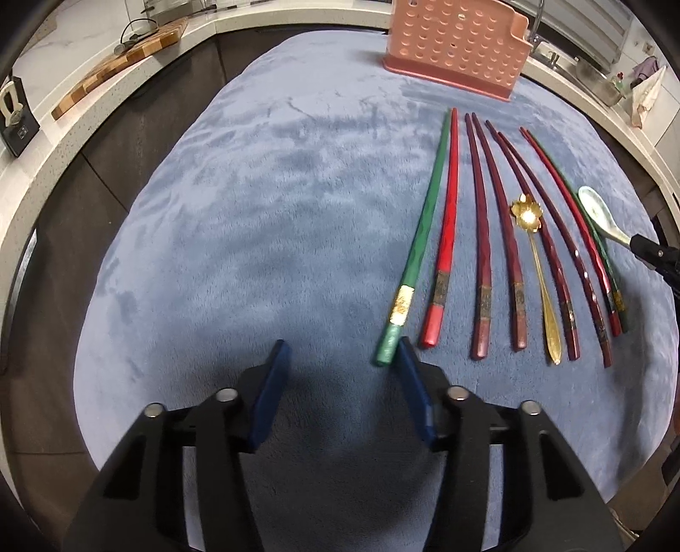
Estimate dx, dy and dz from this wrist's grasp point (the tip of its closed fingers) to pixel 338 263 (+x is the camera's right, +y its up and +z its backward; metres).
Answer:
(-0.001, 0.041, -0.001)

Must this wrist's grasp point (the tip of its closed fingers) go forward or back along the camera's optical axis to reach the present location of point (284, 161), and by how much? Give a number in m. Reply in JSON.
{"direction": "forward", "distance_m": 0.029}

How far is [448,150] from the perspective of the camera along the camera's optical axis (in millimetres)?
177

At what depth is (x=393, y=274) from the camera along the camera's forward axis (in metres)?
0.13

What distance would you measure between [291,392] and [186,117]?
58.1 cm

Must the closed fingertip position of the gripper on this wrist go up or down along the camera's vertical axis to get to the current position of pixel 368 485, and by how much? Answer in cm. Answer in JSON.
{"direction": "down", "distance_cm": 6.2}

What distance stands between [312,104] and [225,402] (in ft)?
0.76

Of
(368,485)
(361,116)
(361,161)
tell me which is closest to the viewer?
(368,485)

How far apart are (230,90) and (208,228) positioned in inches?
8.36

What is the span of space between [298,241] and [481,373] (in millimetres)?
118

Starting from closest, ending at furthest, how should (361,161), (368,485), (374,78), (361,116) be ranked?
1. (368,485)
2. (361,161)
3. (361,116)
4. (374,78)

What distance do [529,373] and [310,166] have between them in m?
0.18

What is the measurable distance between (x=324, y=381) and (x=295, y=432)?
0.092ft

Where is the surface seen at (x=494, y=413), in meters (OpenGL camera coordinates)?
(0.050, -0.045, -0.065)

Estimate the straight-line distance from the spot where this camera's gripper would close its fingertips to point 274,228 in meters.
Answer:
0.07

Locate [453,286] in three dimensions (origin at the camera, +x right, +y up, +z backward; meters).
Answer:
(0.060, -0.006, -0.131)

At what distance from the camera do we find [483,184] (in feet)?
0.53

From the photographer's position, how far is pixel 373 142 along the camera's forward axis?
0.571 ft

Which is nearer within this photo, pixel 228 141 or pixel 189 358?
pixel 189 358

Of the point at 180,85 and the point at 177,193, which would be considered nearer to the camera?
the point at 177,193

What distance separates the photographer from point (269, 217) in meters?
0.14

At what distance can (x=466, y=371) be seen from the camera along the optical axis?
0.373ft

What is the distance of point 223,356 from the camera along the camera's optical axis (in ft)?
0.36

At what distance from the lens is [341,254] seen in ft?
0.44

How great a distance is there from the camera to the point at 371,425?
0.10 m

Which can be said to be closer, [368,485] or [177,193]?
[368,485]

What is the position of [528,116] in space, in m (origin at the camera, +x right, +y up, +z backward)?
(0.250, 0.212, -0.232)
